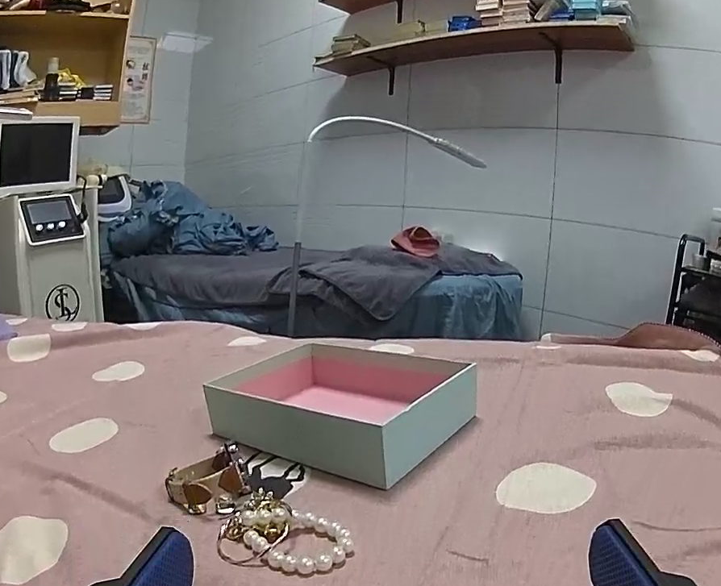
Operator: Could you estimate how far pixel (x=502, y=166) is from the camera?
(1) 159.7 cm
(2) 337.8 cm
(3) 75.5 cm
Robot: 1
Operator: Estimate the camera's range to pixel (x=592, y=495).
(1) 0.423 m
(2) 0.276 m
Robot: 2
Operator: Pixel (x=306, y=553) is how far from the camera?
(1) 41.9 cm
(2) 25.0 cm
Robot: 2
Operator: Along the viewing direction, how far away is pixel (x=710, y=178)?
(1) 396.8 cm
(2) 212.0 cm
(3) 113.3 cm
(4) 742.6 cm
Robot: 3
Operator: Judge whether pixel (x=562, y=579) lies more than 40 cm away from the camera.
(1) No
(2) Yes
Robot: 1
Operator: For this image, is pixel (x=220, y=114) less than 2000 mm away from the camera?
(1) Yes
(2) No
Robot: 2
